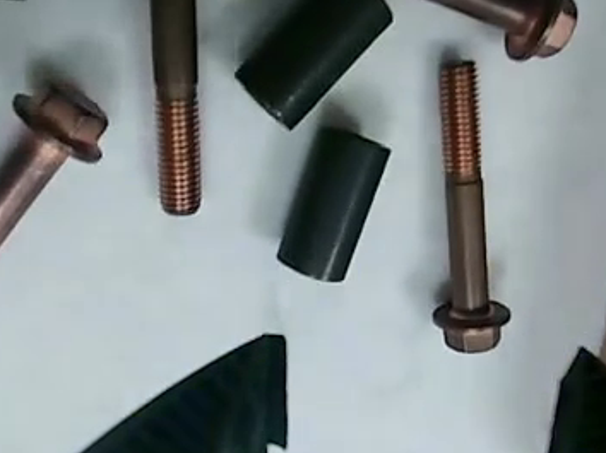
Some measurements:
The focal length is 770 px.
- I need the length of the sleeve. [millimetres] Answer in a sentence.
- Lengthwise, the sleeve comes in at around 35 millimeters.
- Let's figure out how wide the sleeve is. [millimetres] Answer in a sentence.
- The estimated width of the sleeve is 17 millimeters.
